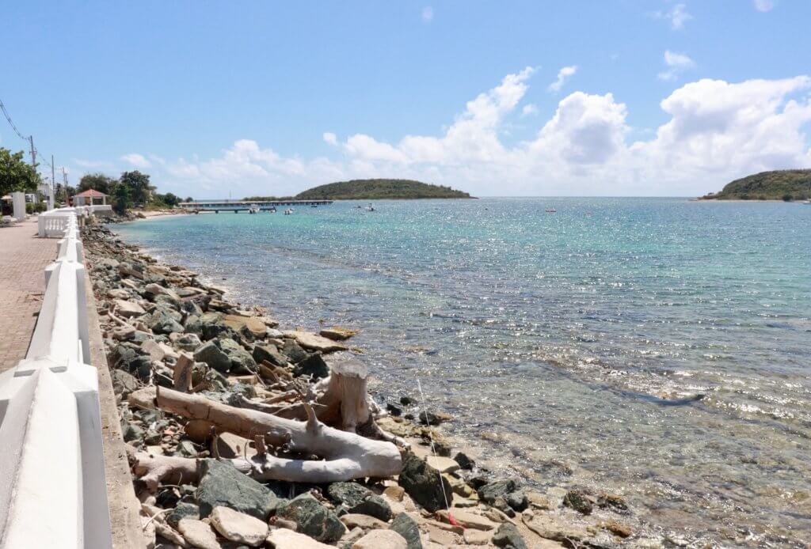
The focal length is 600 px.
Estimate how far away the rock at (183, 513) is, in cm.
459.8
